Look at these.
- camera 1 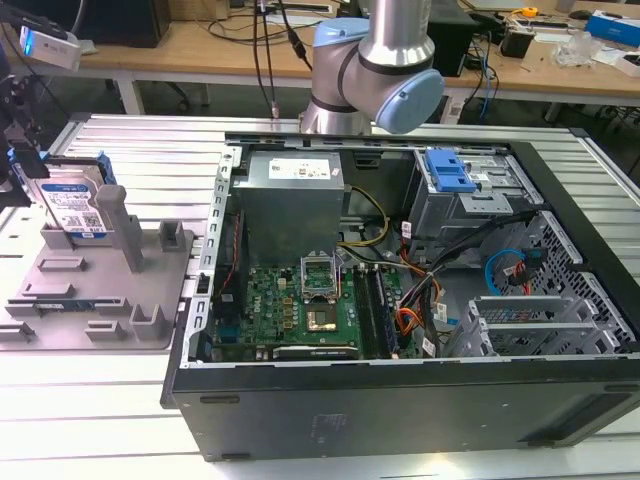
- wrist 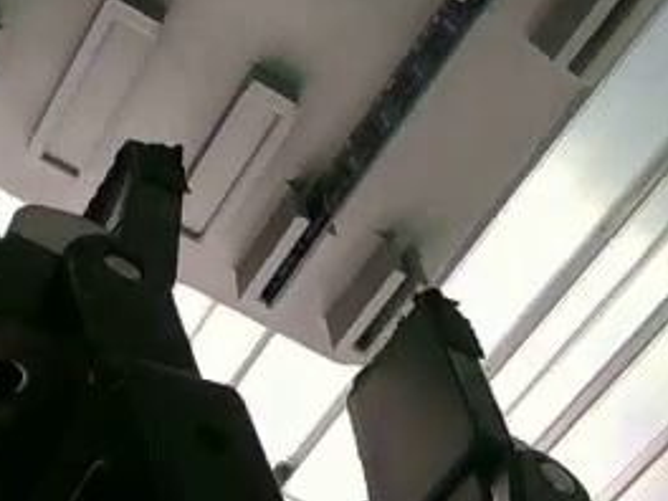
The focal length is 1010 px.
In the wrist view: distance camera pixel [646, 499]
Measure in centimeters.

40.7

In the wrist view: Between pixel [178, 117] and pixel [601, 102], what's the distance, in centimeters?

13.4

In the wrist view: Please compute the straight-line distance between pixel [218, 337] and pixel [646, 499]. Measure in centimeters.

18.5

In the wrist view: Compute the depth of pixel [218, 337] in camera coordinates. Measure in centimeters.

35.6

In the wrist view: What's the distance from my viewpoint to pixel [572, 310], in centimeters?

36.6

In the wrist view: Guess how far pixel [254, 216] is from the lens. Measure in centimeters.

32.4

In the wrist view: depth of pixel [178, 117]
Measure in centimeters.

30.9

